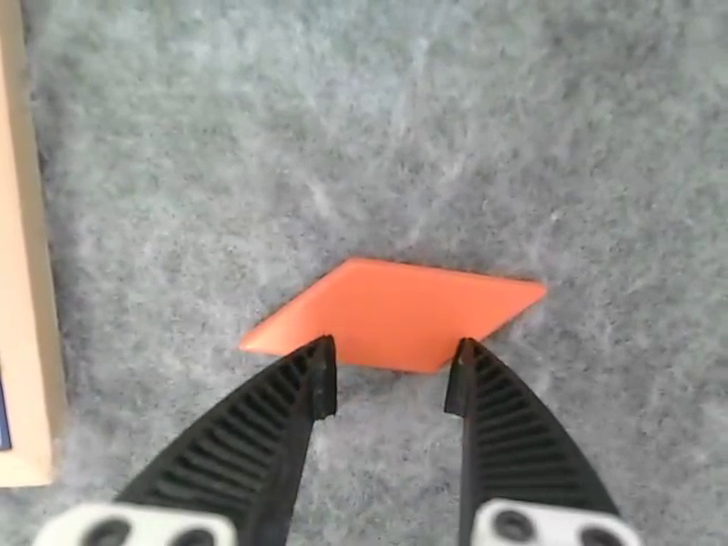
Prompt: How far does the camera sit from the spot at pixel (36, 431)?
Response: Depth: 0.126 metres.

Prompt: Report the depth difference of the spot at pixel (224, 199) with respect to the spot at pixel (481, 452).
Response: Roughly 0.036 metres farther from the camera.

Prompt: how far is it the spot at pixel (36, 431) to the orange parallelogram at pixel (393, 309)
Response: I get 0.091 metres.

